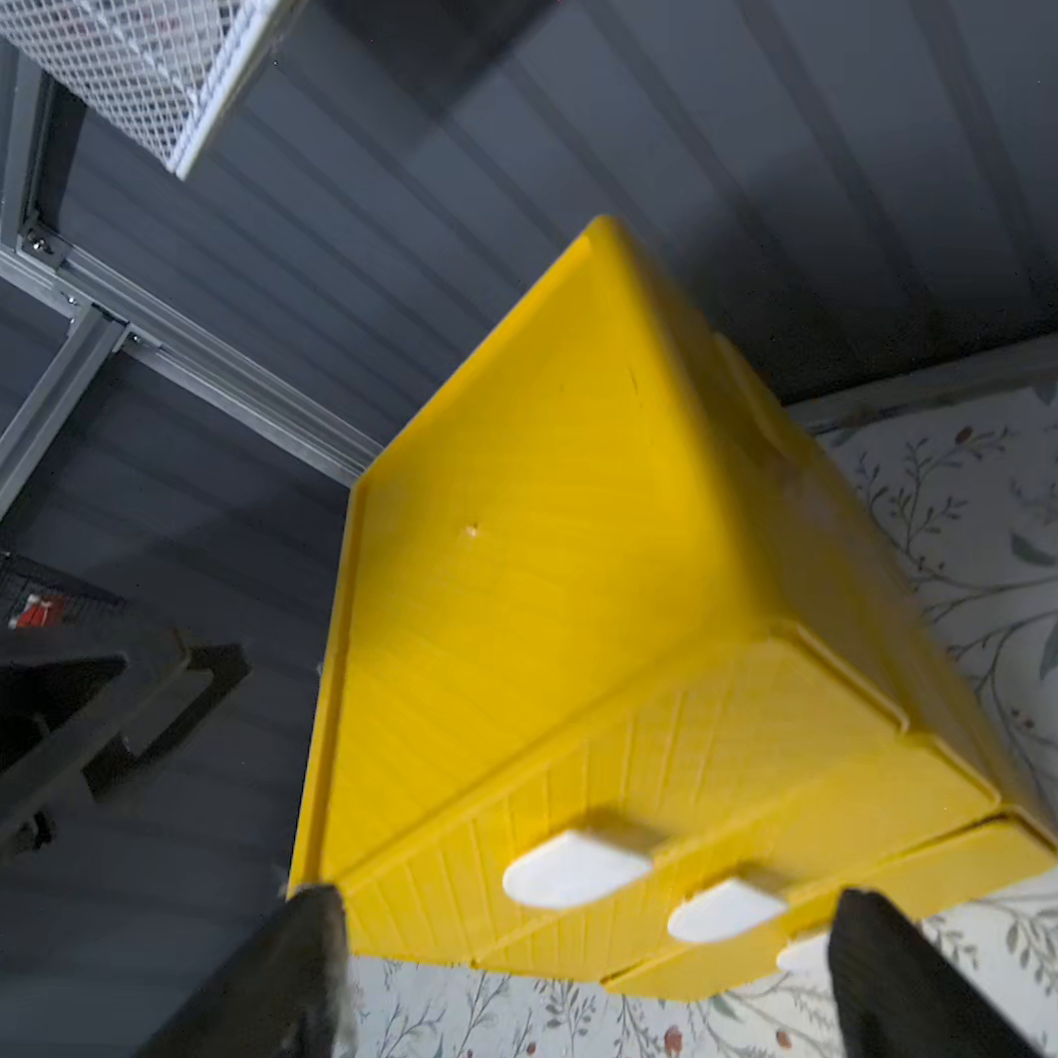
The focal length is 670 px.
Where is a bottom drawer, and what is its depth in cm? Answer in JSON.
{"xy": [991, 857], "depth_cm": 24.4}
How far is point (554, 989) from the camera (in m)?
0.41
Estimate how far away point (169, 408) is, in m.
0.66
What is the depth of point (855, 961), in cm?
8.9
